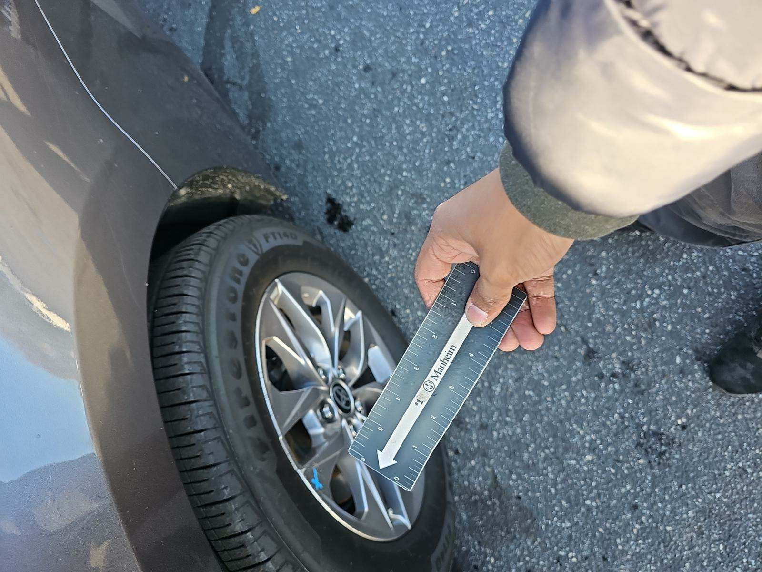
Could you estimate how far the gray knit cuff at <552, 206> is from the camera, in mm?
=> 418 mm
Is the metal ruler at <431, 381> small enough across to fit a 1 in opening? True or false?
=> false
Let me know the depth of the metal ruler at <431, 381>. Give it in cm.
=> 57 cm
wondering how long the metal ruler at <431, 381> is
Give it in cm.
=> 17 cm
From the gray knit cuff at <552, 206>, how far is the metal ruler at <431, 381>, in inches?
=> 8 in
